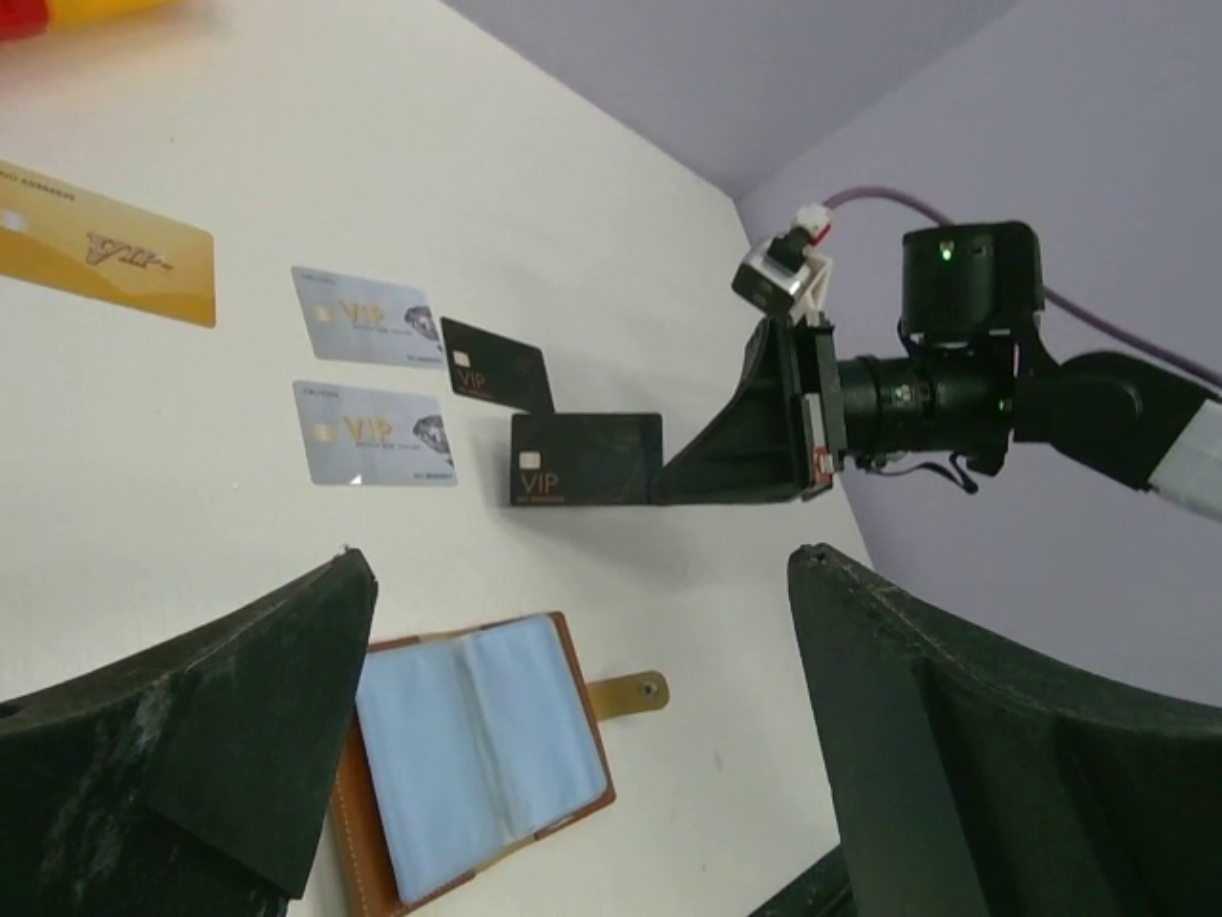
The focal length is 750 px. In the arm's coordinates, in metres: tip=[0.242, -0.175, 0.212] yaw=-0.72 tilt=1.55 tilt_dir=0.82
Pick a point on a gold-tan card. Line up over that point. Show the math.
Gold-tan card: pixel (73, 239)
Spot straight below the gripper: (182, 764)
Offset right in the picture ≈ -0.110 m
Offset up in the picture ≈ 0.183 m
Picture right, in the arm's axes = (cos(yaw), sin(yaw)) = (cos(-0.72), sin(-0.72)) = (0.752, -0.659)
Picture up, in the arm's axes = (-sin(yaw), cos(yaw)) = (0.659, 0.752)
Move = offset right × picture right + offset up × picture up = -0.110 × (0.752, -0.659) + 0.183 × (0.659, 0.752) = (0.038, 0.210) m
New position = tip + move = (0.242, -0.175) + (0.038, 0.210) = (0.280, 0.035) m
Length of the move = √(0.038² + 0.210²) = 0.213 m
Lined up before moving (within 0.02 m)? 0.213 ≥ 0.02, so no
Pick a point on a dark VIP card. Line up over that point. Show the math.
Dark VIP card: pixel (499, 371)
Spot straight below the gripper: (182, 764)
Offset right in the picture ≈ 0.104 m
Offset up in the picture ≈ 0.261 m
Picture right, in the arm's axes = (cos(yaw), sin(yaw)) = (cos(-0.72), sin(-0.72)) = (0.752, -0.659)
Picture up, in the arm's axes = (-sin(yaw), cos(yaw)) = (0.659, 0.752)
Move = offset right × picture right + offset up × picture up = 0.104 × (0.752, -0.659) + 0.261 × (0.659, 0.752) = (0.250, 0.128) m
New position = tip + move = (0.242, -0.175) + (0.250, 0.128) = (0.492, -0.047) m
Length of the move = √(0.250² + 0.128²) = 0.281 m
Lined up before moving (within 0.02 m)? 0.281 ≥ 0.02, so no
